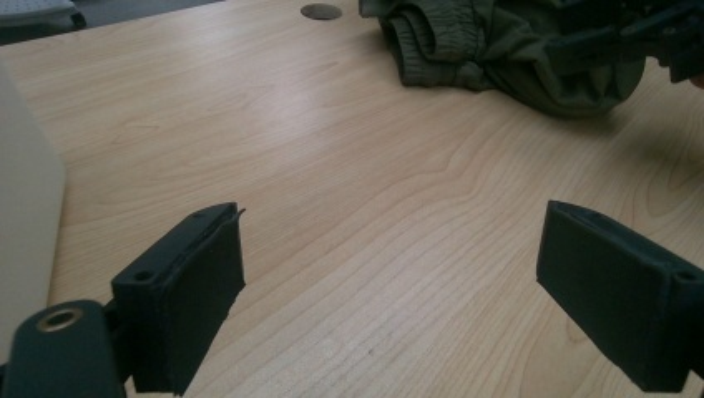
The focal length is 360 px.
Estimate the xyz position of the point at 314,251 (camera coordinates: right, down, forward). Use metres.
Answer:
(-0.021, 0.029, 0.203)

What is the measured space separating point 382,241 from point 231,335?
0.310 feet

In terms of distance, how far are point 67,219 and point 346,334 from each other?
171 mm

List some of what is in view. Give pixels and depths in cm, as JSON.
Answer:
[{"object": "garment", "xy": [507, 50], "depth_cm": 30.0}]

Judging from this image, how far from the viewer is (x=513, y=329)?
182 millimetres

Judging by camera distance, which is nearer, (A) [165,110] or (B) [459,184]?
(B) [459,184]

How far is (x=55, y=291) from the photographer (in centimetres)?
17.6

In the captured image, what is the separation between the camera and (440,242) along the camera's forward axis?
21.4cm

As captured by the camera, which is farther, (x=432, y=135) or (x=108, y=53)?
(x=108, y=53)

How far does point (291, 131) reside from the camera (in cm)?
27.2

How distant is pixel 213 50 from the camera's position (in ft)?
1.13

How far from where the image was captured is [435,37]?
29.5cm

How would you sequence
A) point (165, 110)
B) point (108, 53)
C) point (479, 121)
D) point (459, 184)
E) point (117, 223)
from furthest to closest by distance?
1. point (108, 53)
2. point (479, 121)
3. point (165, 110)
4. point (459, 184)
5. point (117, 223)

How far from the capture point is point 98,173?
22.9 cm

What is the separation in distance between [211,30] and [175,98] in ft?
0.41

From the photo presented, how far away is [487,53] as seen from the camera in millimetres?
315

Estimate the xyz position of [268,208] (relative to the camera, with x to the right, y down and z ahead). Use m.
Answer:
(-0.052, 0.006, 0.221)

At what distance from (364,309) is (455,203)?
0.10 m
